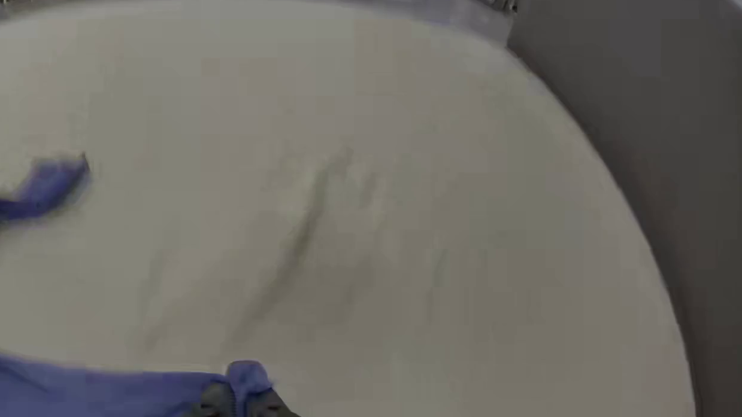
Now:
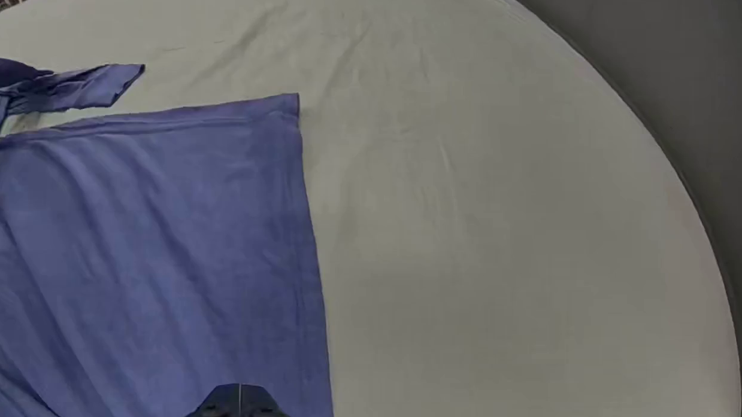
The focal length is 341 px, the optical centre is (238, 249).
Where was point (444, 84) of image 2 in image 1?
[528, 369]
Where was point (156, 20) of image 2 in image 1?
[167, 143]
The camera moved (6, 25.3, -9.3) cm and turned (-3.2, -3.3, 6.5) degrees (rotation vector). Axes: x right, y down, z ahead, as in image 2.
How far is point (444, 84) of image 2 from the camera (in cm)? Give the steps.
Same point in image 1: (528, 369)
Lens distortion: too large to triangulate
Depth by eye ≈ 31.0 cm
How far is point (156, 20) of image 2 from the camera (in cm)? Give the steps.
Same point in image 1: (167, 143)
Lens distortion: too large to triangulate
Depth by eye ≈ 49.2 cm
